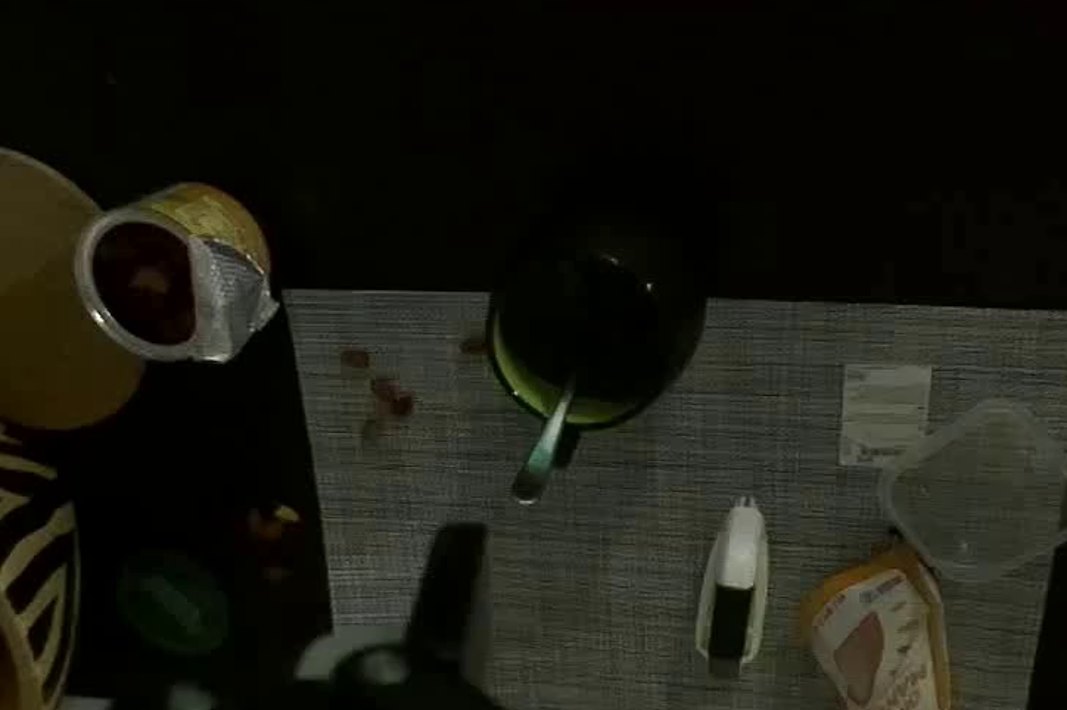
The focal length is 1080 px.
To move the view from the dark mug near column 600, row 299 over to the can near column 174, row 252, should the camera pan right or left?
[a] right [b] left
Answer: b
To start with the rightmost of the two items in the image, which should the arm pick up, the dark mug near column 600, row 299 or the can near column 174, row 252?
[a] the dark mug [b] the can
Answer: a
